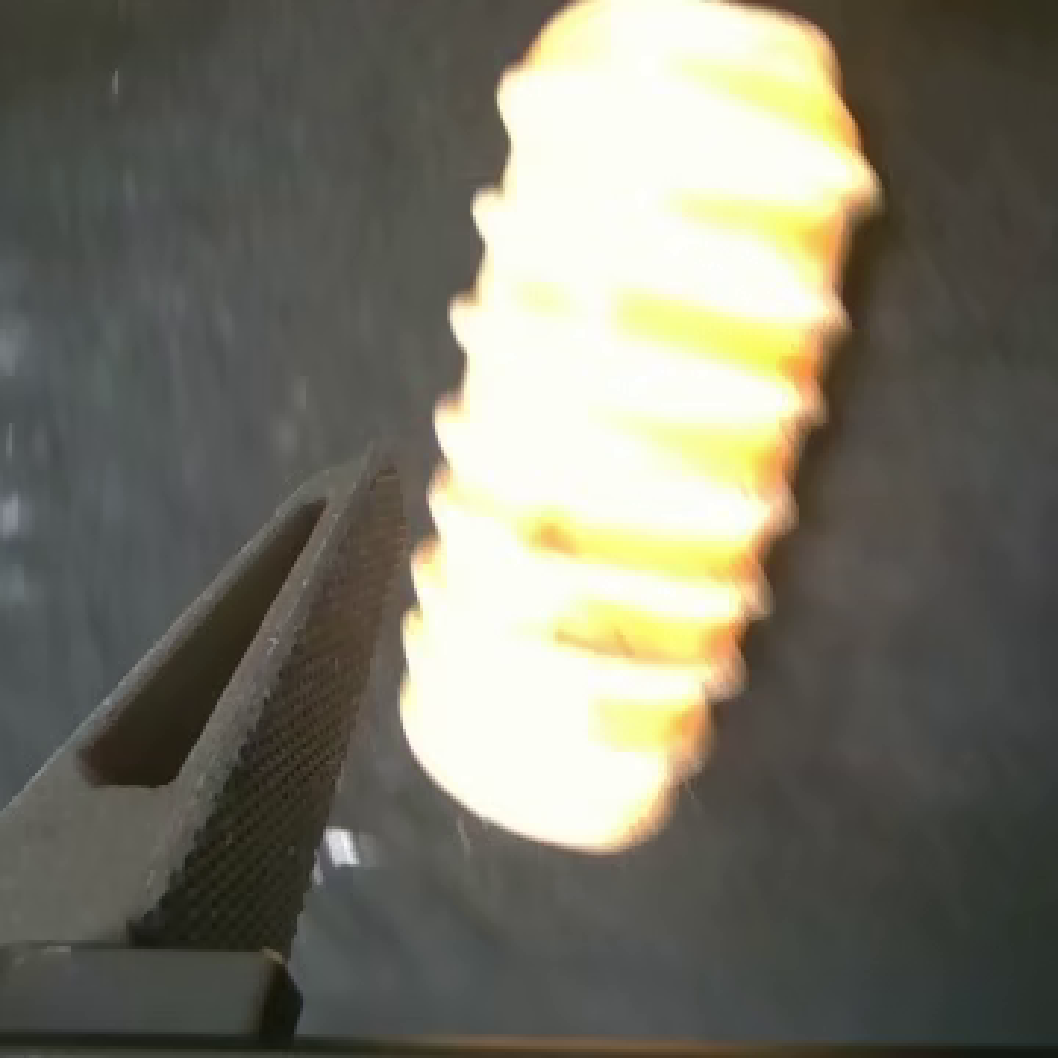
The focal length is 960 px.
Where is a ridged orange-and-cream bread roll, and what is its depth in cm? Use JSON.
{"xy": [645, 318], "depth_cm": 15.1}
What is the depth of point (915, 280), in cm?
17.4
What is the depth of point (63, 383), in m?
0.194
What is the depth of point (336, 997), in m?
0.229
